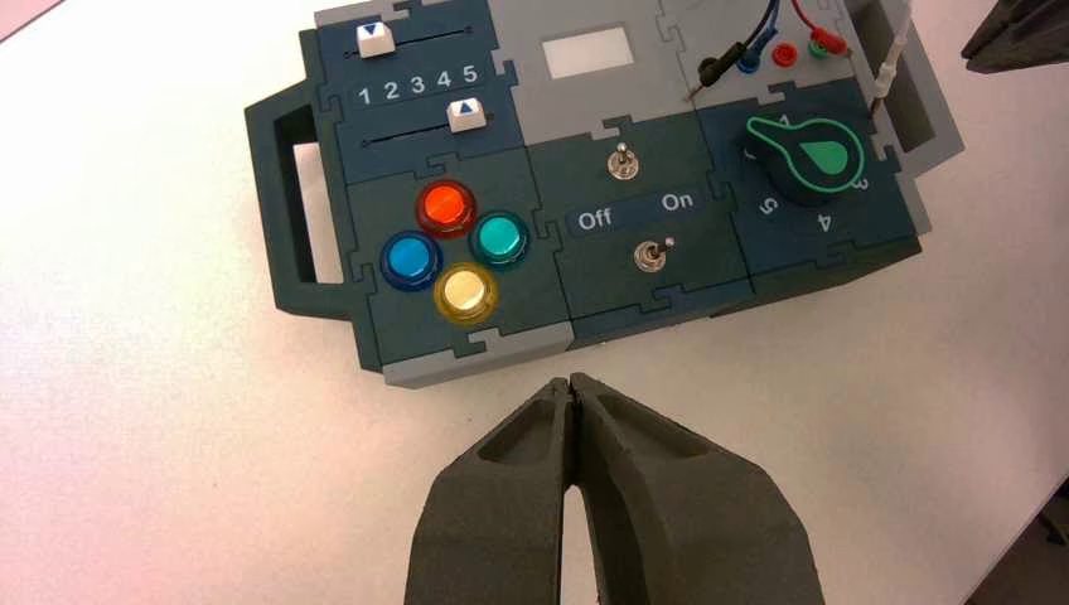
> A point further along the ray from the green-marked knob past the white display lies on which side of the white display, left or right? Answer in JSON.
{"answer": "left"}
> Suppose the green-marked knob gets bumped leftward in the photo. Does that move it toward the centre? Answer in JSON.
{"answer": "yes"}
